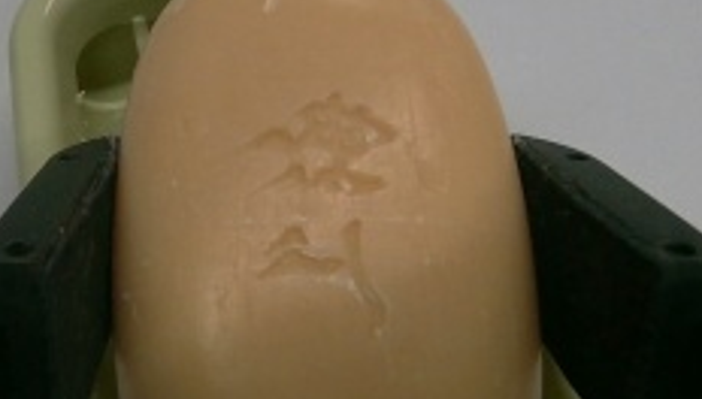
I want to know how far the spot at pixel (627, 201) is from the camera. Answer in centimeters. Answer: Approx. 8.4 cm
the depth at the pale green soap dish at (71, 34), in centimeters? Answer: Approx. 12.1 cm
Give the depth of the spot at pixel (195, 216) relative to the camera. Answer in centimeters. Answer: Approx. 7.6 cm
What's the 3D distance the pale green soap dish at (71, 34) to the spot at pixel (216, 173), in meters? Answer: Approx. 0.065 m
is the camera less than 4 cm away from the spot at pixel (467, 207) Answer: No
